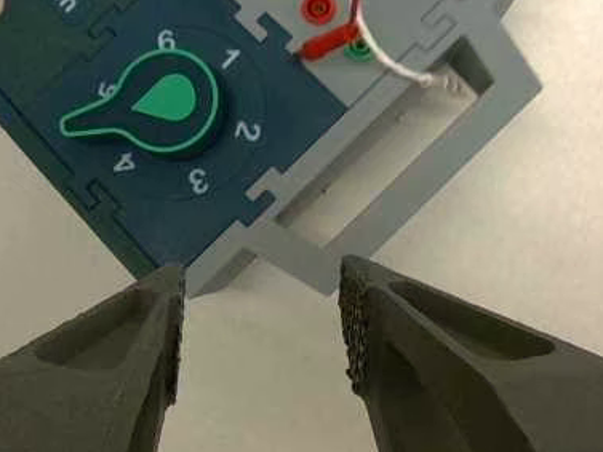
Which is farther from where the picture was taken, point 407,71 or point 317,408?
point 317,408

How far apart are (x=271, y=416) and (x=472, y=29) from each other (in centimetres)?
20.9

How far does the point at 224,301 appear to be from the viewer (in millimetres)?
358

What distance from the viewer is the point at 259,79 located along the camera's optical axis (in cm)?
27.6

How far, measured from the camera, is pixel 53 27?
0.282 meters

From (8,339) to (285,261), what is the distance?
0.185 metres

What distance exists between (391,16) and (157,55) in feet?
0.312

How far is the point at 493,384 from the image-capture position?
8.6 cm

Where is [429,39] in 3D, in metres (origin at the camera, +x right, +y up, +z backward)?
(0.050, 0.075, -0.272)

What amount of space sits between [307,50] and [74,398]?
0.200 metres

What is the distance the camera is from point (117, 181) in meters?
0.277

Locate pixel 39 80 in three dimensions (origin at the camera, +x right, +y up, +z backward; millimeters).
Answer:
(-114, 63, -281)

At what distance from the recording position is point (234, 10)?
0.912 feet

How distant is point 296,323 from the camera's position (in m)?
0.356

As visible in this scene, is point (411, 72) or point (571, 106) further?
point (571, 106)

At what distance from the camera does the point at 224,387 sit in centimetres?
35.5

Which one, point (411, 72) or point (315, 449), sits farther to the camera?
point (315, 449)

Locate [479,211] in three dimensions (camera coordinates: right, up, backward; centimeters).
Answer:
(8.8, 0.8, -35.6)

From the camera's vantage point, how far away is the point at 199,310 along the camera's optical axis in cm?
35.8

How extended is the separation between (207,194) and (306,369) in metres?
0.123
